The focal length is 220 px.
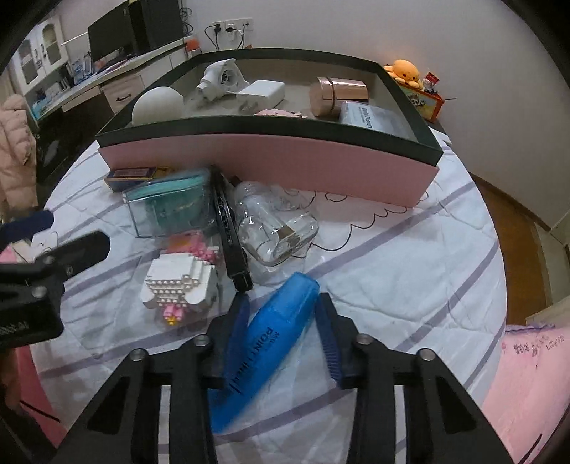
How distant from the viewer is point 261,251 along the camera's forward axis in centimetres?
12.7

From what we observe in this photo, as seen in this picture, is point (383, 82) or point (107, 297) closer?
point (107, 297)

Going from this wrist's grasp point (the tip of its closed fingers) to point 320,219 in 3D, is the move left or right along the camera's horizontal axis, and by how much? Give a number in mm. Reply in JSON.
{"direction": "right", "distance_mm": 26}

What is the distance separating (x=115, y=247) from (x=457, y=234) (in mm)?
279

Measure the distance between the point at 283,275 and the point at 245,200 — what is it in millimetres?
54

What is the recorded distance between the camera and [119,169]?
0.16 metres

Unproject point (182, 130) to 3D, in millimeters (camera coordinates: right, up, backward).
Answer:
(-66, 78, -124)

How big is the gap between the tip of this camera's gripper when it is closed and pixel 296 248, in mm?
35

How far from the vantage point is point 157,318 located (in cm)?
11.4

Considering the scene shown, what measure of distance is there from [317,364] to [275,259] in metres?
0.06

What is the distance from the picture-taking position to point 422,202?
15.7 centimetres

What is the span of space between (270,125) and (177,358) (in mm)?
128

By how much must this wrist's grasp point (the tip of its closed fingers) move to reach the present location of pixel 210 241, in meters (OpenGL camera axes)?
(-0.045, 0.038, -0.003)

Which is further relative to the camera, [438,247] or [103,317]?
[438,247]

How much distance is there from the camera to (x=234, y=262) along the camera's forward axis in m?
0.12

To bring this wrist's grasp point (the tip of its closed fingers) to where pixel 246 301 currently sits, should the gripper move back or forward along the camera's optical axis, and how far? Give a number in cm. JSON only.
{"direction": "back", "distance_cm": 1.9}

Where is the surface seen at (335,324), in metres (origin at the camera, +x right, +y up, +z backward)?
(0.024, -0.035, -0.091)

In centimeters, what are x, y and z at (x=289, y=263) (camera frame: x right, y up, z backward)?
(0.5, -1.1, -13.2)

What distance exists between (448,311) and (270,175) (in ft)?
0.53

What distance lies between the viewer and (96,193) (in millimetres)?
164

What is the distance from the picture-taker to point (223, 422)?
8.1 centimetres

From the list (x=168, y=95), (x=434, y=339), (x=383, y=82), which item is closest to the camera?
(x=434, y=339)

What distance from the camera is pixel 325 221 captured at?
0.481ft

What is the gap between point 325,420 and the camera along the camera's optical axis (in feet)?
0.29

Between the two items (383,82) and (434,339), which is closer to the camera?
(434,339)

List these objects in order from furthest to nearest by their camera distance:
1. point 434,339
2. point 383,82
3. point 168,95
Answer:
point 383,82 > point 168,95 > point 434,339
